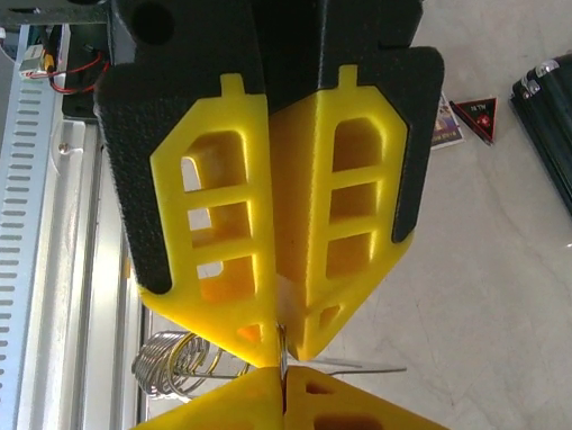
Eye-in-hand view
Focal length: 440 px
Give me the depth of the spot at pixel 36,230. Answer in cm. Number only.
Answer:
37.9
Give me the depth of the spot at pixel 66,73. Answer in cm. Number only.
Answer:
41.8
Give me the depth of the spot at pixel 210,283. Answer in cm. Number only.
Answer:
8.3
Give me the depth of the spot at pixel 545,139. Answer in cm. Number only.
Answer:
49.3
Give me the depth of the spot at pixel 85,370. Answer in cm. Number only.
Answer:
35.4
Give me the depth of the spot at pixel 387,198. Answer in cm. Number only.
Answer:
8.7
